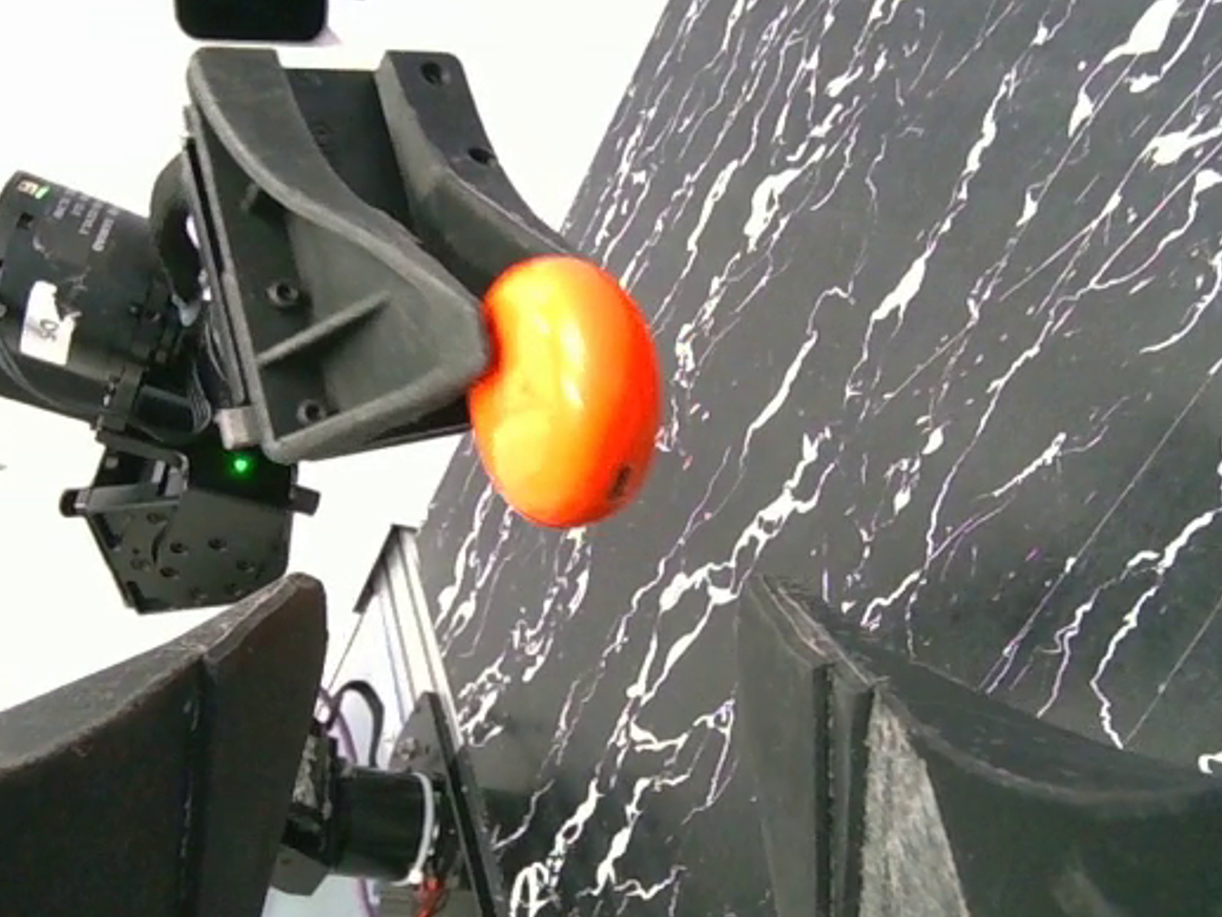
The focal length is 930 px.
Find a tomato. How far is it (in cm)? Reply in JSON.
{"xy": [568, 393], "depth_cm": 15.5}
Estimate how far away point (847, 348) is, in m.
0.368
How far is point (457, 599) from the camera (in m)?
0.652
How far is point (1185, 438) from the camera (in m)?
0.240
